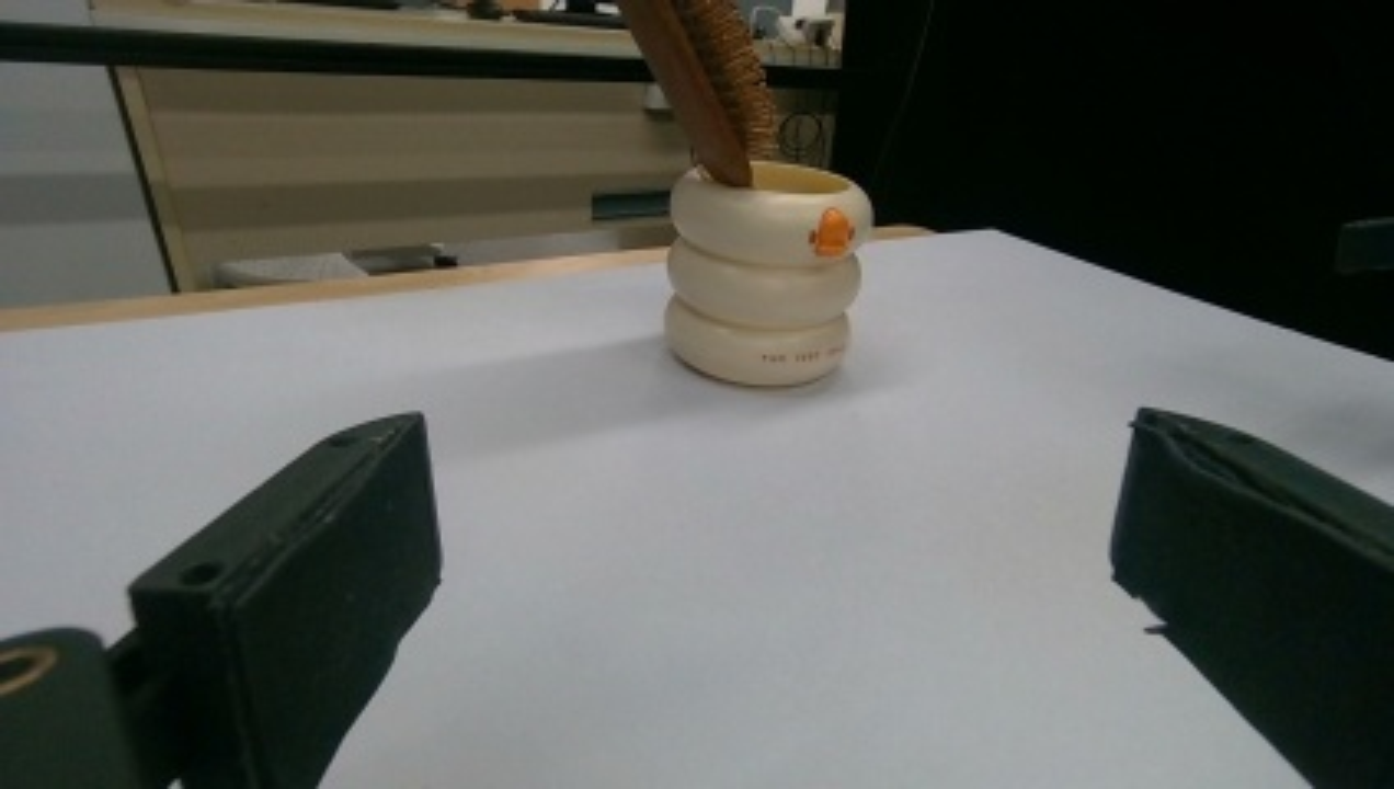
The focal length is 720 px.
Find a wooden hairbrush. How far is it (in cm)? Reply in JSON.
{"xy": [695, 41], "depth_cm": 29.1}
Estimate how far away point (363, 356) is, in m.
0.369
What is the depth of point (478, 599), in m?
0.226
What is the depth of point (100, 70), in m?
1.071
